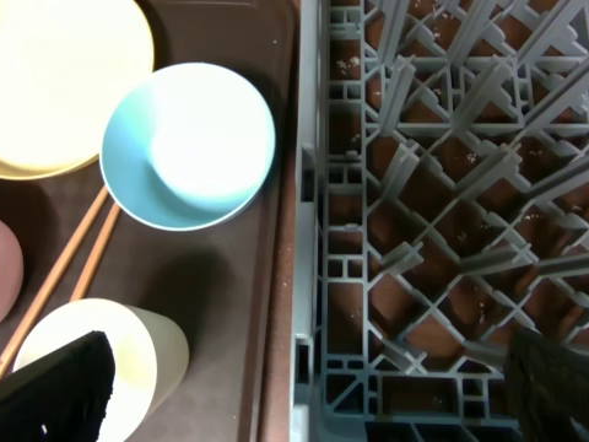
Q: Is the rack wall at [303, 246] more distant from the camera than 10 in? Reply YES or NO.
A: NO
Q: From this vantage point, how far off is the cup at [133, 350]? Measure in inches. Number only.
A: 7.9
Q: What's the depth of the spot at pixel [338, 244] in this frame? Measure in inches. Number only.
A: 11.1
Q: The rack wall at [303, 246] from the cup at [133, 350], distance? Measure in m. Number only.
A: 0.101
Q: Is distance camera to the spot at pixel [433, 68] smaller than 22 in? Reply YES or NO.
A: YES
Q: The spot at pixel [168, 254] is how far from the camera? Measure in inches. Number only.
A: 11.7
